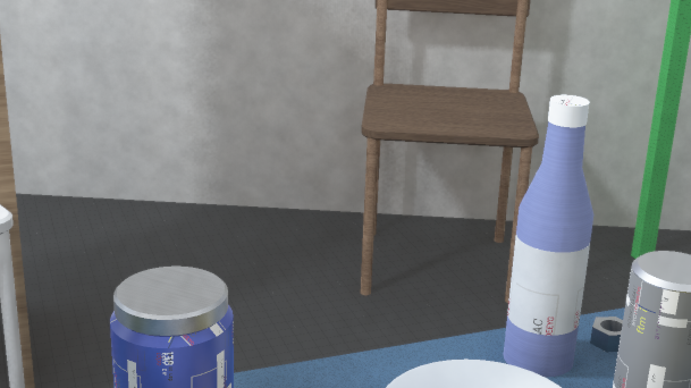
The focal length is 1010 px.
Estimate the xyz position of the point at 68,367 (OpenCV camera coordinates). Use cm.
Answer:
(-61.9, 38.7, 227.6)

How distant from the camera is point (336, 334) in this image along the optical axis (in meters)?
2.447

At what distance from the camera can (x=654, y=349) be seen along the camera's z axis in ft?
2.470

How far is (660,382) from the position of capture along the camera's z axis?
76.0cm

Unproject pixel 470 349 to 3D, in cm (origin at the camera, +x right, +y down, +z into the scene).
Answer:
(10.8, 13.6, 87.3)

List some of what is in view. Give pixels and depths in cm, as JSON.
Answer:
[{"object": "nut", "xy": [606, 332], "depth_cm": 87.3}, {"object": "bottle", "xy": [552, 249], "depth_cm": 79.2}, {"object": "jar", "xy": [174, 378], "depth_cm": 62.9}]

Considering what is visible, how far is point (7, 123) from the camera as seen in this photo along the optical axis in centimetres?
193.2

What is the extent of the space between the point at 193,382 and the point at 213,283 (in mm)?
66

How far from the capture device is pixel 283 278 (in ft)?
8.900

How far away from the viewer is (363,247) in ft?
8.505

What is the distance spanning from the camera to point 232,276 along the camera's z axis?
8.910ft

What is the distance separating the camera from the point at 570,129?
0.770 metres
